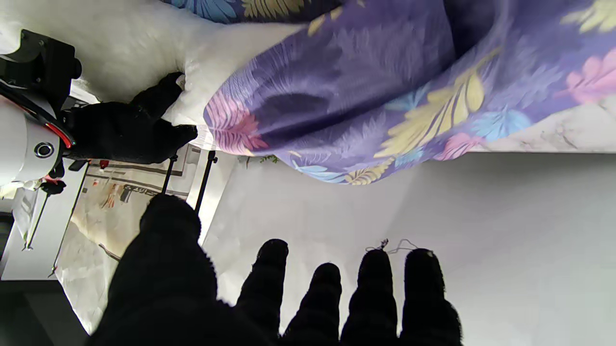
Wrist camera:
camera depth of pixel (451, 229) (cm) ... 49.0
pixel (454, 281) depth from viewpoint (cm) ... 46.3
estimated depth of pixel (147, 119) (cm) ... 25.7
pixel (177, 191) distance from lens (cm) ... 143.4
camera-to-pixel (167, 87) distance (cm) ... 25.8
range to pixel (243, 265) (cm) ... 74.9
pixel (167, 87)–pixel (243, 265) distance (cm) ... 59.2
